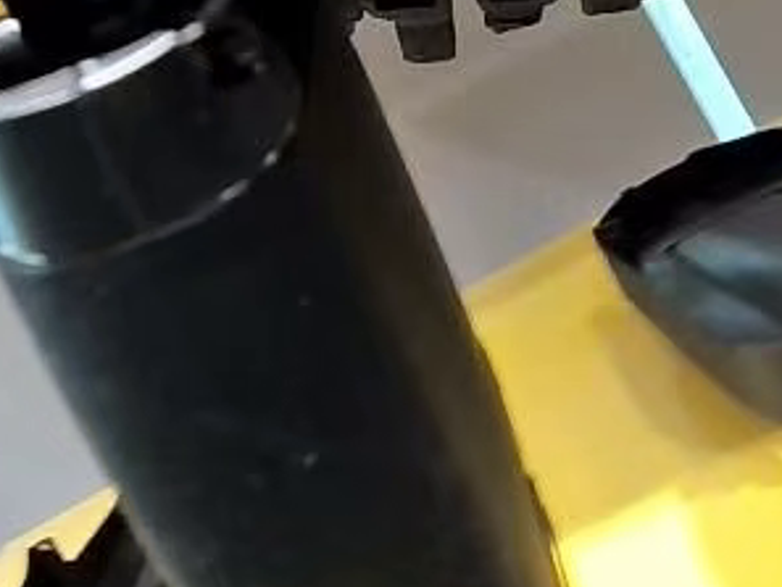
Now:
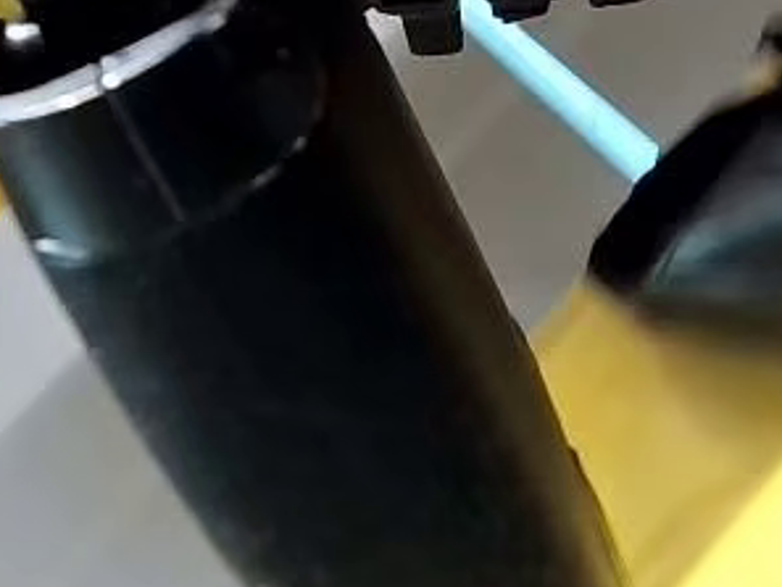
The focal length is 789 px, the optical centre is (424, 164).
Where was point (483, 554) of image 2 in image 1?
on the gripper
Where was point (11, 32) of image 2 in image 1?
on the gripper
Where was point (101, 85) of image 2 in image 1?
moved
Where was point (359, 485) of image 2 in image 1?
on the gripper
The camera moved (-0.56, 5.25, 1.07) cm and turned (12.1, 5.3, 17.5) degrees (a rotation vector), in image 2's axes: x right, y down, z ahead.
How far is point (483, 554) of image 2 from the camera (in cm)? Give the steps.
Match in image 1: it moves with the camera, so can't triangulate
Depth by eye ≈ 7.1 cm
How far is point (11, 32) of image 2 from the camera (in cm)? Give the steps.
Match in image 1: it moves with the camera, so can't triangulate
Depth by eye ≈ 6.1 cm
